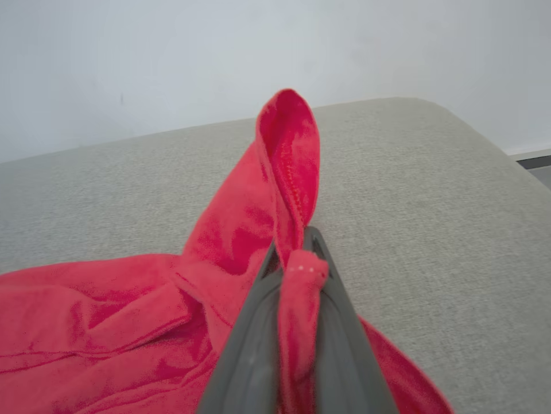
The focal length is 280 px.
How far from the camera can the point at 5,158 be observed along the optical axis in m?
0.60

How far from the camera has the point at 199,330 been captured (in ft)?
0.52

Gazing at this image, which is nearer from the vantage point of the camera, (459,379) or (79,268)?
(459,379)

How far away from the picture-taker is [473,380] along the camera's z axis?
12.6 cm

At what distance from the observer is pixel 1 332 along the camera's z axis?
0.566 feet

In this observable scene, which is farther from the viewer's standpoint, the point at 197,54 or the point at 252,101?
the point at 252,101

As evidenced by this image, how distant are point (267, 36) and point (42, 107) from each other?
41.8cm

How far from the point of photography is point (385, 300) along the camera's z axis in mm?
164

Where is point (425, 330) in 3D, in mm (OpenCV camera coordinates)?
(86, 71, 148)

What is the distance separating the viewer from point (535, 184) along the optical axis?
8.84 inches

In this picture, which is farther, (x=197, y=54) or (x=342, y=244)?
(x=197, y=54)

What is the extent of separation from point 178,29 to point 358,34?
11.74 inches

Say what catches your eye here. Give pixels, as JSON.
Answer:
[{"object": "red hem", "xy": [290, 149]}]

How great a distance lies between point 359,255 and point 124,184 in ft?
0.79

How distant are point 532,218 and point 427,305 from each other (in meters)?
0.13

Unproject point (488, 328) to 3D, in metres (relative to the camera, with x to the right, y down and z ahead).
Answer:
(0.122, 0.070, 0.143)

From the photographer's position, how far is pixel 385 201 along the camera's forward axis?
0.23 meters

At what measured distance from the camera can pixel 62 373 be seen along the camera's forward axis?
151 millimetres
